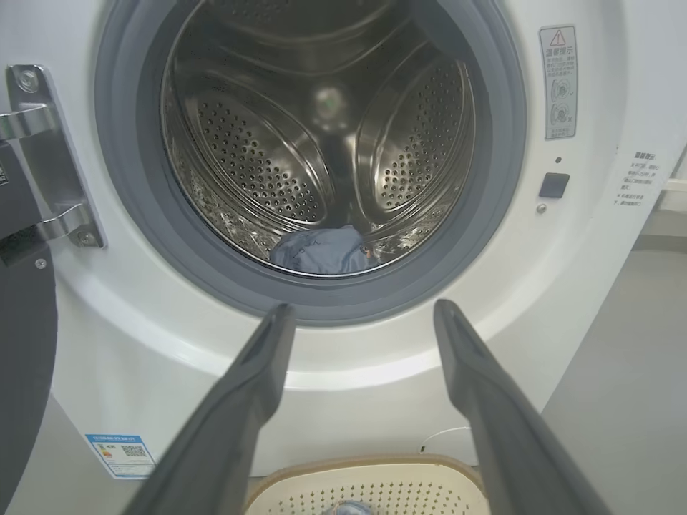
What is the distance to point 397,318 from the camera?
36.3 cm

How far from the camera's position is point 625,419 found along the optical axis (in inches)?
22.91

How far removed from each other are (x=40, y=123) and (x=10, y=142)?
0.02m

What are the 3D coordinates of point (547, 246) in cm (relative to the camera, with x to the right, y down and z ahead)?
(19.1, -1.0, 31.4)

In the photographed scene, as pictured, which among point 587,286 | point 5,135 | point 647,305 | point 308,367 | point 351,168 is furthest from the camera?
point 647,305

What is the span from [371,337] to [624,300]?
0.89 metres

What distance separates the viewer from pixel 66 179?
26.5 cm

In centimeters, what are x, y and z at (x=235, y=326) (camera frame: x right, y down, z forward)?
(-10.5, 6.8, 36.0)

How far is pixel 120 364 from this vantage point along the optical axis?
0.35 meters

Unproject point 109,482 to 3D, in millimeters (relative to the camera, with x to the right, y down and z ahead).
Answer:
(-316, 305, 495)

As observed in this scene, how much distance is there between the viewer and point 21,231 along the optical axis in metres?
0.24

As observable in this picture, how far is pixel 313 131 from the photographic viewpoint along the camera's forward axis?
573mm

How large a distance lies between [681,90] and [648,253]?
1.21 meters

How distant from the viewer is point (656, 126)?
0.24m

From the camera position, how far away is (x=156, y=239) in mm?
304

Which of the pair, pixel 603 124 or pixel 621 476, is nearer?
pixel 603 124

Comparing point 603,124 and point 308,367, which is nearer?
point 603,124

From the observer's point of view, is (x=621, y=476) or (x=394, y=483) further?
(x=621, y=476)

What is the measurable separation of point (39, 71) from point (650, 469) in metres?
0.87

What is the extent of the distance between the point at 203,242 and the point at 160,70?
0.15m

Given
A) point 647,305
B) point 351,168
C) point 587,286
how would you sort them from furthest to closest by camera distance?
point 647,305 → point 351,168 → point 587,286

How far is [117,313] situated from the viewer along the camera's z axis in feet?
1.09

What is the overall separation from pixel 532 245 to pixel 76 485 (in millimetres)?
645
